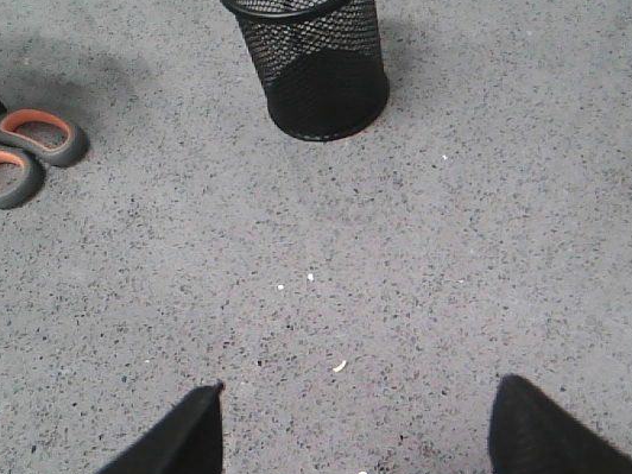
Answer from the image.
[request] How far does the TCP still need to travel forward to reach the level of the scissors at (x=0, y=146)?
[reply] 30.6 cm forward.
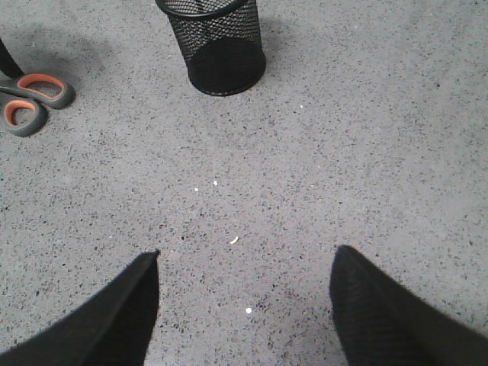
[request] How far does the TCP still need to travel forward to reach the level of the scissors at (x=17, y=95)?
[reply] 31.5 cm forward.
